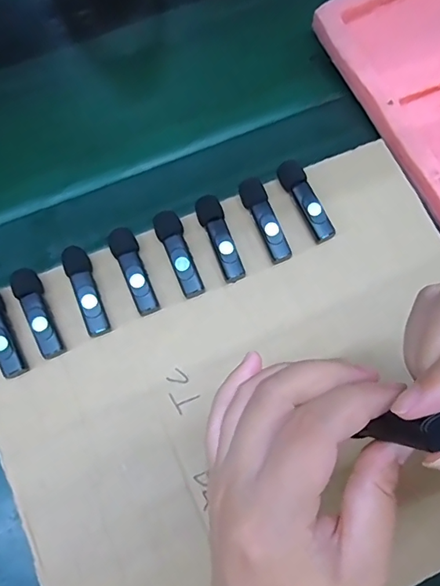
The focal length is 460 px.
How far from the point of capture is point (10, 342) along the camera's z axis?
1.046 feet

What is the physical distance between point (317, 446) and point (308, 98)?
0.353 m

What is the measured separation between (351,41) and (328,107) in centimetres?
5.3

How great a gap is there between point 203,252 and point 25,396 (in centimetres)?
15.8

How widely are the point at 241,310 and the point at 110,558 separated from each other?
0.183 metres

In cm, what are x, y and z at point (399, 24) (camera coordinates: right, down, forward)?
(15.7, -23.2, 41.2)

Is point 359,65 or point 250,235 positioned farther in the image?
point 359,65

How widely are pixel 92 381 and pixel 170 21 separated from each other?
435 mm

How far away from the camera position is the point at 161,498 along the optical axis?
0.970 feet

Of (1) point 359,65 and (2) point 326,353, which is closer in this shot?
(2) point 326,353

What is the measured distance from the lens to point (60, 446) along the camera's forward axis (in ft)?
1.002

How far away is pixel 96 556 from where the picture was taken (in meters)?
0.284

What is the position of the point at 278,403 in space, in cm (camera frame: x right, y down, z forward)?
(2.3, 4.3, 17.3)

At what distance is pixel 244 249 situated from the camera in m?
0.348

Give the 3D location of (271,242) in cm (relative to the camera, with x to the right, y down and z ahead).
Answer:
(3.7, -3.5, 33.4)

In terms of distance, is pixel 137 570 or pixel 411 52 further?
pixel 411 52

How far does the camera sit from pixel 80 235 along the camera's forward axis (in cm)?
37.4

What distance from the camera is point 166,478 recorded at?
300 mm

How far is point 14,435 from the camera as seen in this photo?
0.309 meters

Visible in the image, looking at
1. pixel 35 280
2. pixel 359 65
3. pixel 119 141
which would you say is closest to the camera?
pixel 35 280

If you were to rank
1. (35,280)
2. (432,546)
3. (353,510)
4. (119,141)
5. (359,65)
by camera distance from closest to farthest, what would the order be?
(353,510)
(432,546)
(35,280)
(359,65)
(119,141)

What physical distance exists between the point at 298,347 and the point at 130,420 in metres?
0.126

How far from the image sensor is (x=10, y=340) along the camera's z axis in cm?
32.0
